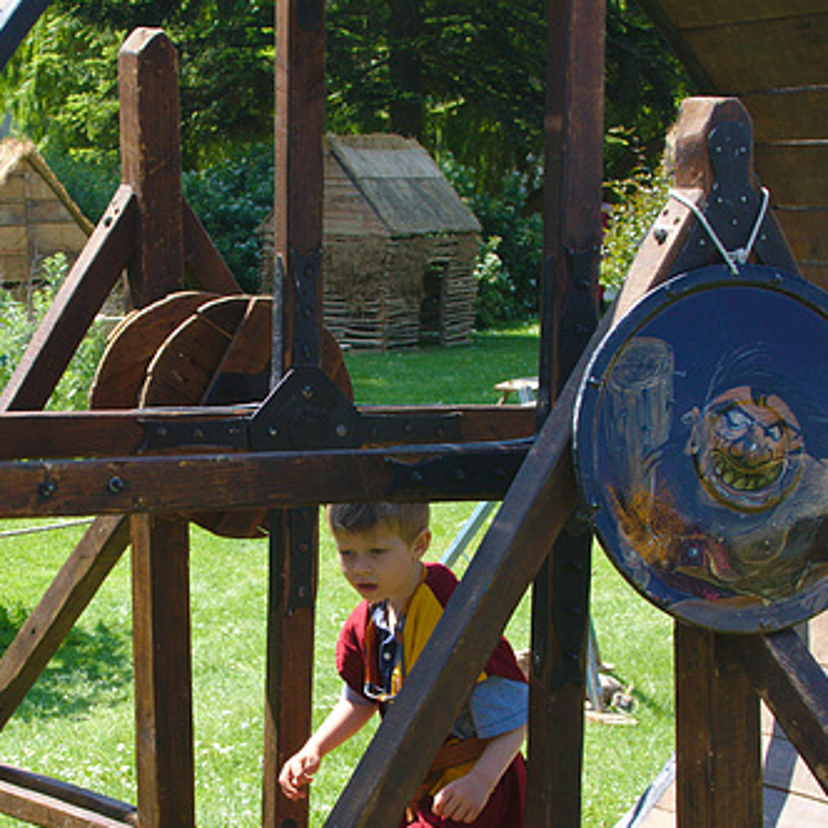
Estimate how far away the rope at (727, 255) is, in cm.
257.2
